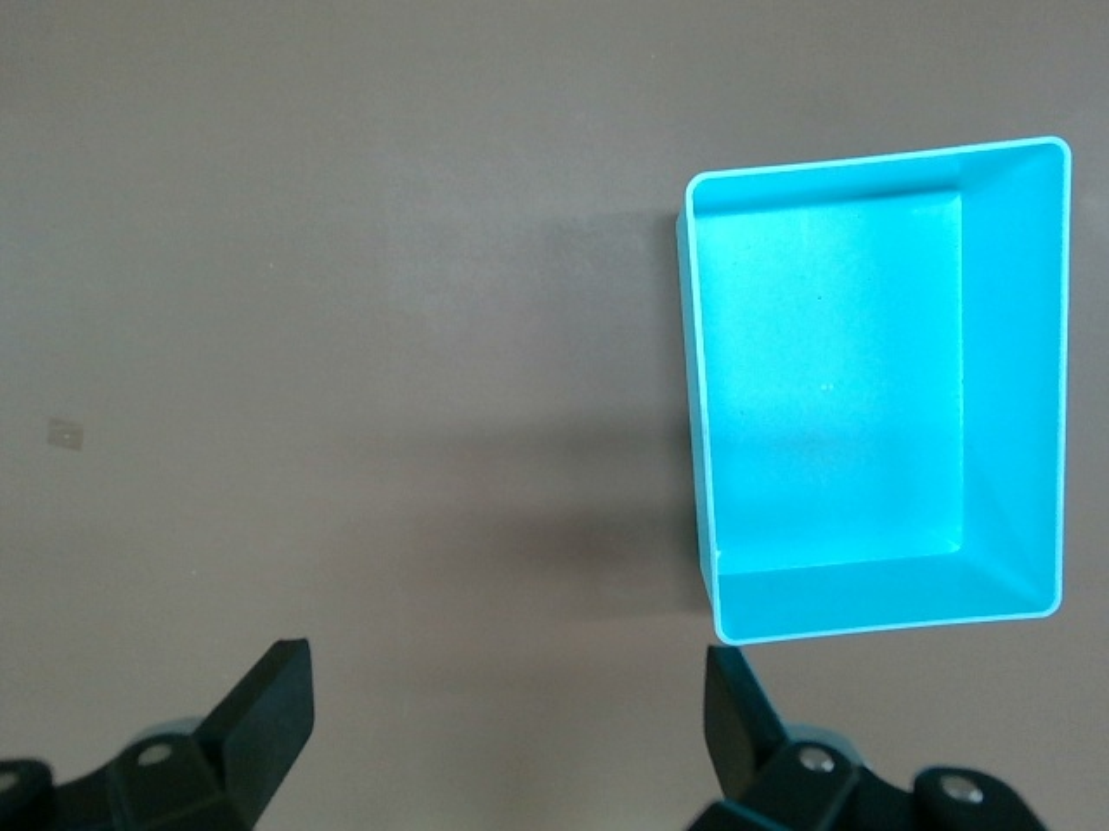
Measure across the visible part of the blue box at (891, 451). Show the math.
Actual span ≈ 31.7 cm
Opposite edges: (871, 158), (903, 626)
Apparent span = √((903 - 871)² + (626 - 158)²) = 469 px
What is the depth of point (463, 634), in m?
0.572
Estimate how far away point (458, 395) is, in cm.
54.2
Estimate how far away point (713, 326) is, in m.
0.532
